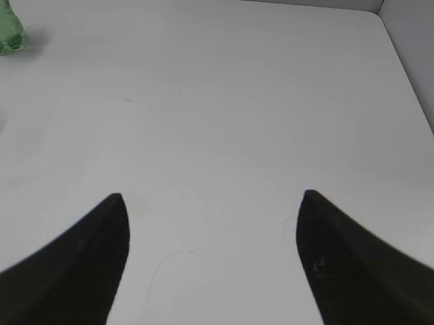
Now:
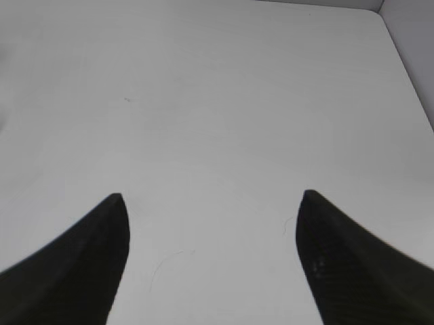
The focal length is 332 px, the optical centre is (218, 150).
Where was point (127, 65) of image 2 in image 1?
[127, 66]
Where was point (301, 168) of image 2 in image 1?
[300, 169]
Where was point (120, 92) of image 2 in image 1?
[120, 93]
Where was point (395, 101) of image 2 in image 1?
[394, 102]
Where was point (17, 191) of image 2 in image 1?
[17, 191]
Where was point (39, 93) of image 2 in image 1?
[39, 94]
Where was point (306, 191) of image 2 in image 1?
[306, 191]
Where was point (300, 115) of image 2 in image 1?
[300, 116]
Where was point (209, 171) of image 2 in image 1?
[209, 172]
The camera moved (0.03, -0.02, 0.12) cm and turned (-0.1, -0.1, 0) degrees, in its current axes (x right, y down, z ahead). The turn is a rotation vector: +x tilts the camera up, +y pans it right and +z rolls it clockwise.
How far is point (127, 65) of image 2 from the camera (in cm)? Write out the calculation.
Match in image 1: (127, 66)
Lens distortion: small
Without the rotation = (127, 66) rotated by (0.1, 0.1, 0) degrees = (128, 65)
Parallax in x = 128 − 127 = 1 px, too small to triangulate
Depth by eye ≈ 48.7 cm
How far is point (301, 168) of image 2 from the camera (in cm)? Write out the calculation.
Match in image 1: (300, 169)
Lens distortion: small
Without the rotation = (300, 169) rotated by (0.1, 0.1, 0) degrees = (301, 168)
Parallax in x = 301 − 301 = 0 px, too small to triangulate
Depth by eye ≈ 38.6 cm
